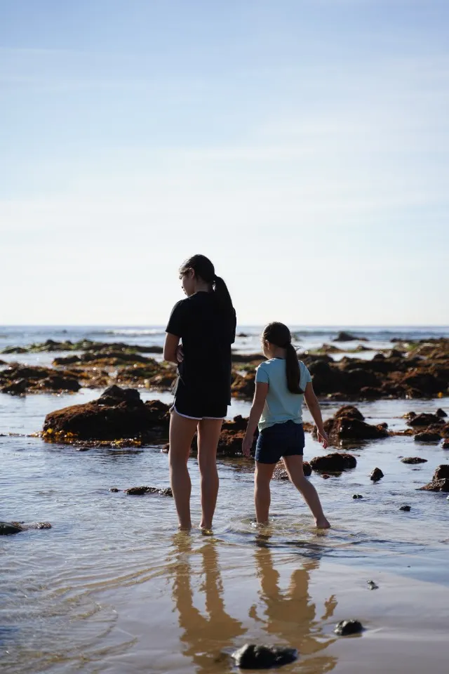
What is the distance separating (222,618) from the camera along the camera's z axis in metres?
3.98

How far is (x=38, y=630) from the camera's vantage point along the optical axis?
3863 millimetres

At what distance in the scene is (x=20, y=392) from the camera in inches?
778

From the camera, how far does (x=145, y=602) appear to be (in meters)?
4.27

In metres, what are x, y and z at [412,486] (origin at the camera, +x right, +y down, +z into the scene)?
(1.86, 1.48, 7.72)

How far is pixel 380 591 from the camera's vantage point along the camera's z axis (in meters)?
4.39

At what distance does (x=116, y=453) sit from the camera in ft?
33.4

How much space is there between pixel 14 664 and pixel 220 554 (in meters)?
2.00

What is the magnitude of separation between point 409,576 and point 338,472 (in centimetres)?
400

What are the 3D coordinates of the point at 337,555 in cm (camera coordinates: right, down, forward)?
(76, 147, 523)

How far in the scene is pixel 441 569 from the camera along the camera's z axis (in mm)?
4781

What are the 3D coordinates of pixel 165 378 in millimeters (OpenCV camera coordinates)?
(-1734, 1235, 23000)

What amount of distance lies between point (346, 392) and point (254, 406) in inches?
550

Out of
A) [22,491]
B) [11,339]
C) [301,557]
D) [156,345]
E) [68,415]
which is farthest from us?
[11,339]

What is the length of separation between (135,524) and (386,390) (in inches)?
551

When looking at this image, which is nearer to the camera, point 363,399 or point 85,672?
point 85,672

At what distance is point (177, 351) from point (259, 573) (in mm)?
1884

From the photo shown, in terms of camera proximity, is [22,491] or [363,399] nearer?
[22,491]

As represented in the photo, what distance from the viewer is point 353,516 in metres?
6.50

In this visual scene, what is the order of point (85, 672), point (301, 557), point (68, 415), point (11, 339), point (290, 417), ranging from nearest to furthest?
point (85, 672) < point (301, 557) < point (290, 417) < point (68, 415) < point (11, 339)

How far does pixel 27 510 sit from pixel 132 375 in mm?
19317

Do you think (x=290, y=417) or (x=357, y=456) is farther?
(x=357, y=456)

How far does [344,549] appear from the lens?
17.7 ft
